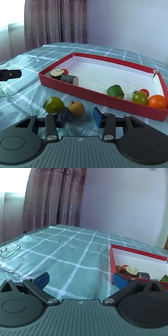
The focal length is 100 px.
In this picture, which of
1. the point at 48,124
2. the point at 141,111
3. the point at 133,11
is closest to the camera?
the point at 48,124

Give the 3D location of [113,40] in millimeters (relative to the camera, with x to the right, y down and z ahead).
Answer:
(372, -545, 1081)

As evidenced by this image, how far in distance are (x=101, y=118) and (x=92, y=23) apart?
1.371 m

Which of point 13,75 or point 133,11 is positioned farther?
point 133,11

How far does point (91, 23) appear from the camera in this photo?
3.794 ft

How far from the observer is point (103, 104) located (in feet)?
0.597

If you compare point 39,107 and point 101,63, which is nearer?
point 39,107

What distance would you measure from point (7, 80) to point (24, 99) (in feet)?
0.467

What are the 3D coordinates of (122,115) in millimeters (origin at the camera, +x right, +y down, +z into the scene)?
(74, 59, 165)

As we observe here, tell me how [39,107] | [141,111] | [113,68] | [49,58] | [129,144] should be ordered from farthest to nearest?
[49,58] → [113,68] → [39,107] → [141,111] → [129,144]

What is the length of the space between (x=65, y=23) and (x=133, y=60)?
2.934 feet

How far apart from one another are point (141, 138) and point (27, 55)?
1.903 ft

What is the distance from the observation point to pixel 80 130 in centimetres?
14.1

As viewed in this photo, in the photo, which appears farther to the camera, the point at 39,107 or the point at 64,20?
the point at 64,20

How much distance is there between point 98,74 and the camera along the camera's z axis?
286 mm

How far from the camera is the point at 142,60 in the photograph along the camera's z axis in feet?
1.450

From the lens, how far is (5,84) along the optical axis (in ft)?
0.774

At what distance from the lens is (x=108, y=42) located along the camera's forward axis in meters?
1.145

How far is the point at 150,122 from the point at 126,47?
107.3cm

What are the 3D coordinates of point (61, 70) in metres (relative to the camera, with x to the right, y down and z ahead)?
(-0.054, -0.031, 0.228)

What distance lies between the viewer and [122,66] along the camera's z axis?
1.013 feet

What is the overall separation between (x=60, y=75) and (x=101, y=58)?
0.178 meters

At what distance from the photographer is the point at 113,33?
3.423ft
